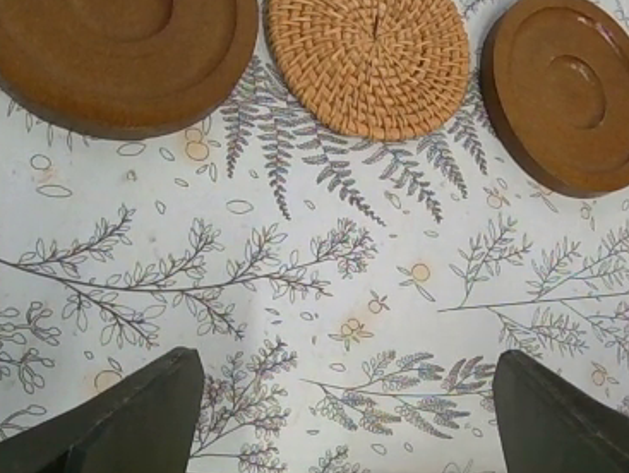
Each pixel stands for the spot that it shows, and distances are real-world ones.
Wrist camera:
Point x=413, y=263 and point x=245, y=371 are 8.7 centimeters apart.
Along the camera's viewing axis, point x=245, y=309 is 25.5 centimeters out.
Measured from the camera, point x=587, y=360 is 30.8 centimeters away.
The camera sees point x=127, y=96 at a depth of 24.9 centimeters.
